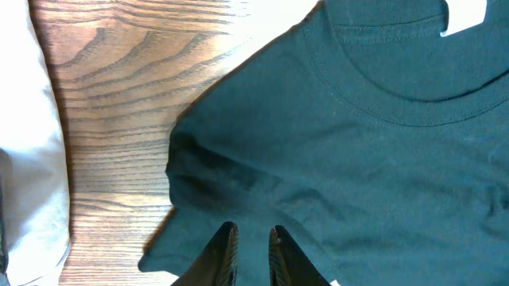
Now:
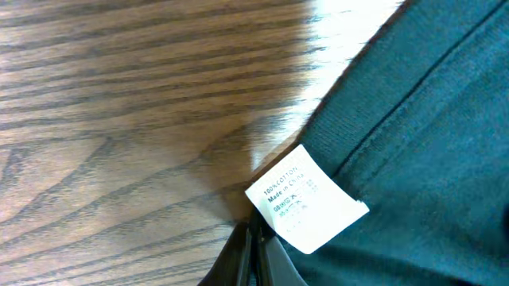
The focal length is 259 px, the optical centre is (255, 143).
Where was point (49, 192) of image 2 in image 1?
[203, 64]
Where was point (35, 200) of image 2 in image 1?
[191, 68]
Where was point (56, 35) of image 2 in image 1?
out of view
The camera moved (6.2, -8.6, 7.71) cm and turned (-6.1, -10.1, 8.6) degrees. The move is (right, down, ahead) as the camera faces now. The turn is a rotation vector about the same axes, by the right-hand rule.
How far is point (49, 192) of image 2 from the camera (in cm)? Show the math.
In image 1: (203, 64)
Lens distortion: small
Corrected for the turn = (203, 64) rotated by (6.1, 10.1, -8.6) degrees = (235, 41)
Disparity in x = 235 − 49 = 186 px
Pixels from centre = 235 − 255 = -20 px
Depth = (focal length × move right − pixels from centre × move ahead) / disparity = (259 × 6.2 − (-20) × 7.71) / 186 = (1605.8 − (-154.2)) / 186 = 1760 / 186 = 9.5 cm
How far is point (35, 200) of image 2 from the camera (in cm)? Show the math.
In image 1: (191, 68)
Lens distortion: small
Corrected for the turn = (191, 68) rotated by (6.1, 10.1, -8.6) degrees = (224, 47)
Disparity in x = 224 − 35 = 189 px
Pixels from centre = 224 − 255 = -31 px
Depth = (focal length × move right − pixels from centre × move ahead) / disparity = (259 × 6.2 − (-31) × 7.71) / 189 = (1605.8 − (-239.01)) / 189 = 1844.81 / 189 = 9.8 cm
